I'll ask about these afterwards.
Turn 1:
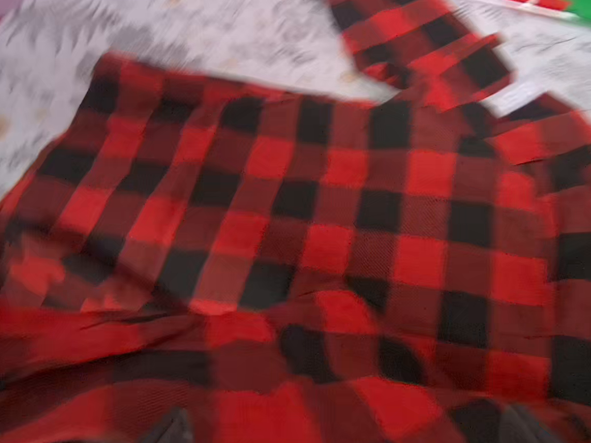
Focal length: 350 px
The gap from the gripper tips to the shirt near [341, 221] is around 23cm.
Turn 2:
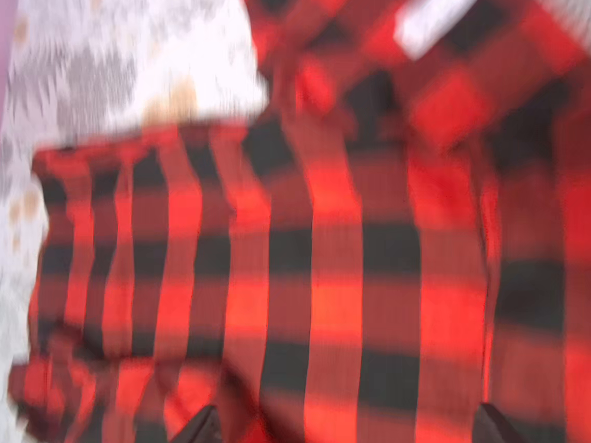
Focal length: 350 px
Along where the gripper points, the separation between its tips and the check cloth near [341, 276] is 15cm.
